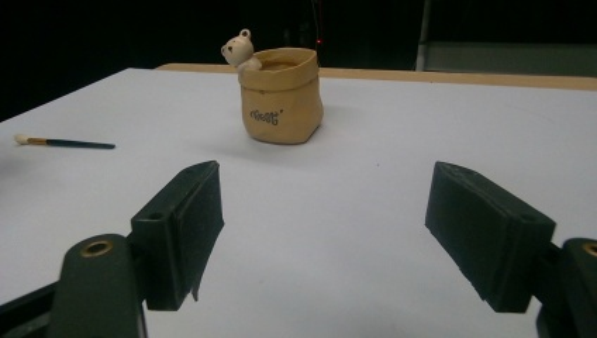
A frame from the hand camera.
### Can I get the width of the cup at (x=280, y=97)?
Approx. 7.5 cm

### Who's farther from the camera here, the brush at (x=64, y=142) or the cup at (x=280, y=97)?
The brush

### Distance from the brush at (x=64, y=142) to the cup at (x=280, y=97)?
Approx. 30.0 cm

